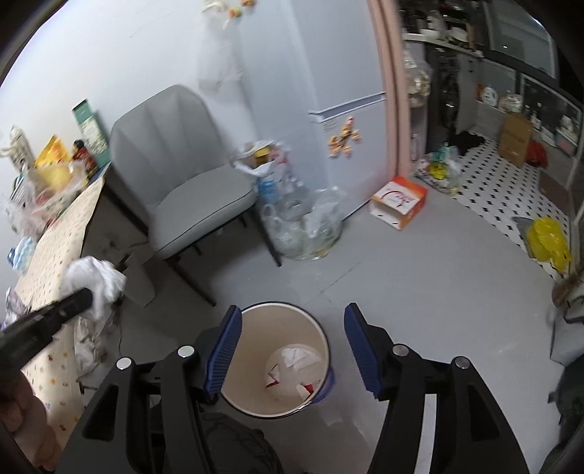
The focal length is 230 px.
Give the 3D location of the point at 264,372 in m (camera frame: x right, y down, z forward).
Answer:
(-0.080, 0.356, 0.583)

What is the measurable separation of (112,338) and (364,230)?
63.38 inches

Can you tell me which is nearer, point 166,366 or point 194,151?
point 166,366

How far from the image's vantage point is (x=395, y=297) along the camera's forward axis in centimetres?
81.8

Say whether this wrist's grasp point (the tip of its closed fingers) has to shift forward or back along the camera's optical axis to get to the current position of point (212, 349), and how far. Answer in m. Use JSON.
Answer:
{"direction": "back", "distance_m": 0.048}

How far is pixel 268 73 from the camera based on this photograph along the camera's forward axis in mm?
699

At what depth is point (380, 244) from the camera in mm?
991

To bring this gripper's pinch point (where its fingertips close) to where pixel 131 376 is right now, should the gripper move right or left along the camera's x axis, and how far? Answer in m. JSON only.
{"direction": "left", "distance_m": 0.059}

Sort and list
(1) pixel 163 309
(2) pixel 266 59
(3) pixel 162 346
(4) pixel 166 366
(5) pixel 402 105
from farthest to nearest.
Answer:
(1) pixel 163 309 > (3) pixel 162 346 > (5) pixel 402 105 > (2) pixel 266 59 > (4) pixel 166 366

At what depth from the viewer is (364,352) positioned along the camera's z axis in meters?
0.08

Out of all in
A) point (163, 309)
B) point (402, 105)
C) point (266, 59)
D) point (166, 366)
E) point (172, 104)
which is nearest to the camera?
point (166, 366)

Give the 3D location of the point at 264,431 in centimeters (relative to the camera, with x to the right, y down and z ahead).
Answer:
(-9.7, 64.5, 60.2)

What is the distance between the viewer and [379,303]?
823 mm

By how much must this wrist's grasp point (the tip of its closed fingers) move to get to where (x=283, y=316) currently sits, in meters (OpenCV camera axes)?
(-0.021, 0.110, 0.353)

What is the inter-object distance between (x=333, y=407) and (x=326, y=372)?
0.43 metres

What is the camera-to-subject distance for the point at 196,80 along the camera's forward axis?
782 millimetres

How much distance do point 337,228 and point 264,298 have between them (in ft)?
1.44

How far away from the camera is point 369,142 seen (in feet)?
2.95

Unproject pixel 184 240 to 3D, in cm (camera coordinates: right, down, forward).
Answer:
(-35.4, -3.1, 68.1)

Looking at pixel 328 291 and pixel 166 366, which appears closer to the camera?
pixel 166 366

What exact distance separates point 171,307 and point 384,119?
1.43 meters

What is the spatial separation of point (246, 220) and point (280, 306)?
914mm

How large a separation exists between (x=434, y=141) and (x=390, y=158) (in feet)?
1.70

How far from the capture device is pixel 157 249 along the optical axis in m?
0.66

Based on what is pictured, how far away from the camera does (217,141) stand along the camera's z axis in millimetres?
832

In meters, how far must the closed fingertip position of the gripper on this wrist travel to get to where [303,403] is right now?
0.29
